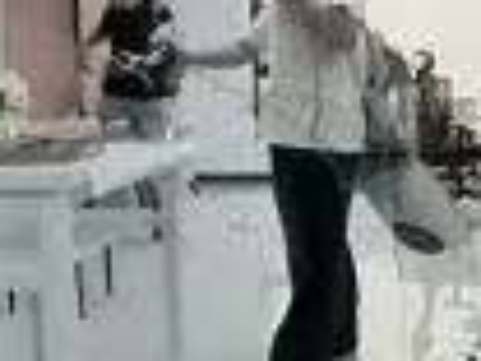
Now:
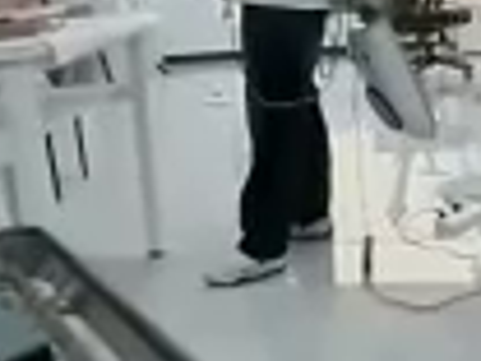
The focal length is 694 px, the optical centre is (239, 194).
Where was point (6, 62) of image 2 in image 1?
[42, 187]
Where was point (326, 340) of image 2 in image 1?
out of view
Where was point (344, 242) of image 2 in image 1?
out of view
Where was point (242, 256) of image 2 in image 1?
out of view
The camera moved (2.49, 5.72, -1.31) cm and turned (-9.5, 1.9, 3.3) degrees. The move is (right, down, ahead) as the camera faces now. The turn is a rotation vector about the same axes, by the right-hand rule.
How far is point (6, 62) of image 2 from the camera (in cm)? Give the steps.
In image 1: (42, 187)
Lens distortion: too large to triangulate
Depth by eye ≈ 141.4 cm
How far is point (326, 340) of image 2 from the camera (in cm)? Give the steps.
In image 1: out of view, so can't triangulate
Depth by eye ≈ 171.2 cm
